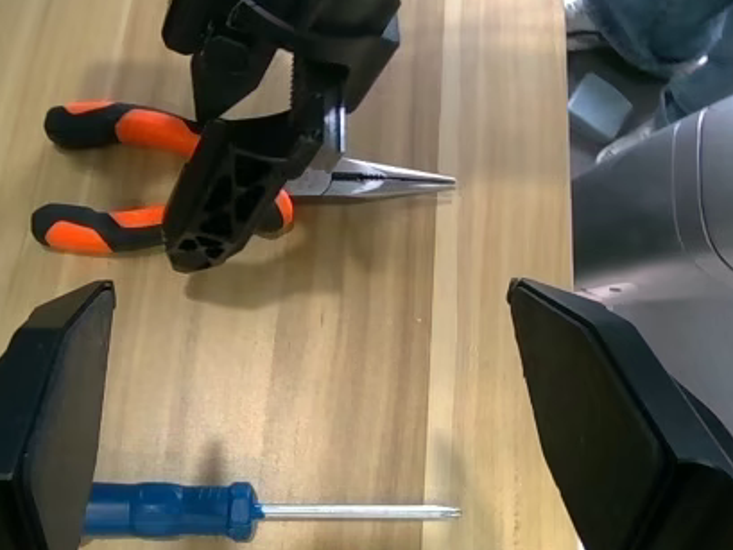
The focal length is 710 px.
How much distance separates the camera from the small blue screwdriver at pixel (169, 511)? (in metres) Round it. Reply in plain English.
It's 0.23 m away.
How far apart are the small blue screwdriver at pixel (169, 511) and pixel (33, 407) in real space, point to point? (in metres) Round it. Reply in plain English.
Around 0.16 m.
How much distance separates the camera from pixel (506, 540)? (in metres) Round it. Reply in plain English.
0.25 m from the camera.
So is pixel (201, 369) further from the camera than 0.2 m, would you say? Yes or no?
Yes
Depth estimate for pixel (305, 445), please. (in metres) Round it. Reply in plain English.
Maybe 0.25 m.
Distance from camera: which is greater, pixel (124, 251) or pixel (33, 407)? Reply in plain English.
I think pixel (124, 251).
